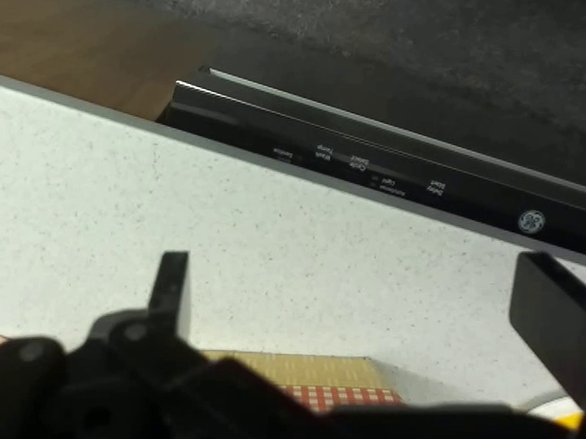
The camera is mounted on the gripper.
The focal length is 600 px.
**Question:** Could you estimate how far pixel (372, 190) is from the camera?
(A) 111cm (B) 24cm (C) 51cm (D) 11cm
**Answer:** (C)

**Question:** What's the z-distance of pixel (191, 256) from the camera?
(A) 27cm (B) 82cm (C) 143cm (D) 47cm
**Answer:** (D)

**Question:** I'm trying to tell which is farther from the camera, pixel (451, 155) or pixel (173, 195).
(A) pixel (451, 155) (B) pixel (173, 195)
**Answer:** (A)

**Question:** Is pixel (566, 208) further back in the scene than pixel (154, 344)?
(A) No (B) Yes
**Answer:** (B)

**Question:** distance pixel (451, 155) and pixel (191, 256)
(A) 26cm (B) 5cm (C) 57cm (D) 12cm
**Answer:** (A)

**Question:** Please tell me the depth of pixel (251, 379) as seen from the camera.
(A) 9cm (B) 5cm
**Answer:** (A)

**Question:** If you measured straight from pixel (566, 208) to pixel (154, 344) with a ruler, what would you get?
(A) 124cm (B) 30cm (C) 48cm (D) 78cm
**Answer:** (C)

